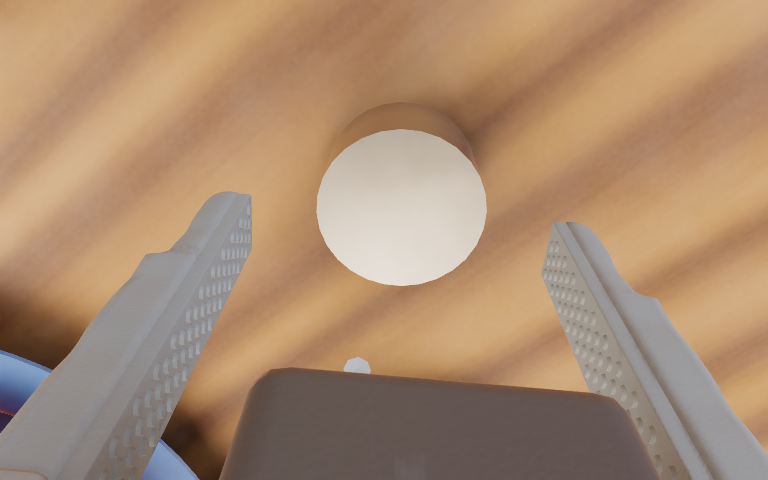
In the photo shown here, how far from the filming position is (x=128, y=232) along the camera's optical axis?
239 mm

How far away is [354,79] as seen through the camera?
21.0 centimetres

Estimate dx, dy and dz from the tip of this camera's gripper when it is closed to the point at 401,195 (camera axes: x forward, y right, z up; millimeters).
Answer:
(24, 1, 13)

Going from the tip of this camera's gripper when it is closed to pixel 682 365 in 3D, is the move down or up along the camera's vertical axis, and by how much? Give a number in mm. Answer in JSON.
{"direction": "down", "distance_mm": 24}

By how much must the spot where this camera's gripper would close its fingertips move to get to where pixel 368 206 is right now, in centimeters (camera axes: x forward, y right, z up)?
(2.6, -0.9, 0.9)

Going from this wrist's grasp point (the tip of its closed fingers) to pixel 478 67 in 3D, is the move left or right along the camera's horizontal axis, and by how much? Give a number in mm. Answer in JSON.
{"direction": "right", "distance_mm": 28}

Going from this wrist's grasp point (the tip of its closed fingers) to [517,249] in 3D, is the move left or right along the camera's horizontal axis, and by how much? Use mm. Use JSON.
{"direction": "right", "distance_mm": 47}

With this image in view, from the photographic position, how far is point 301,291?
0.25 m

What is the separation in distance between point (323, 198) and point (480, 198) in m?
0.05

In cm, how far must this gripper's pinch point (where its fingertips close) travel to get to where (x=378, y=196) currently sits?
2.8

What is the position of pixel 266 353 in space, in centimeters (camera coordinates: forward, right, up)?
(26.2, -5.0, -4.9)

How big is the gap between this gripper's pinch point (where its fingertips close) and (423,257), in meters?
0.04

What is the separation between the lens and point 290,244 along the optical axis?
0.24 metres

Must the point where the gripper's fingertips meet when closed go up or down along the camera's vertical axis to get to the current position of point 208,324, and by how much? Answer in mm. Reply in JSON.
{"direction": "down", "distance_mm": 19}

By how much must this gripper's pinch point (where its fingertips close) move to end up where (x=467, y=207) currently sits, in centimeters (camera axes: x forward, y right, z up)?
(2.5, 2.2, 0.9)

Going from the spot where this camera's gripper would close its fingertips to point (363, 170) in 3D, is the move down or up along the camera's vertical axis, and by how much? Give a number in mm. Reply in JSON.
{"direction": "up", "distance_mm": 20}

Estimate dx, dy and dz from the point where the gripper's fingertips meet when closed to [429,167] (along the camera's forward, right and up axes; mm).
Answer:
(19, 10, 21)

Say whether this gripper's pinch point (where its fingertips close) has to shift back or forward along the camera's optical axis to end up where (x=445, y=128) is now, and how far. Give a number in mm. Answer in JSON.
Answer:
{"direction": "forward", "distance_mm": 30}

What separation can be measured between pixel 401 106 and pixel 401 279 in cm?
5.9

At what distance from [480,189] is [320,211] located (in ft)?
0.17
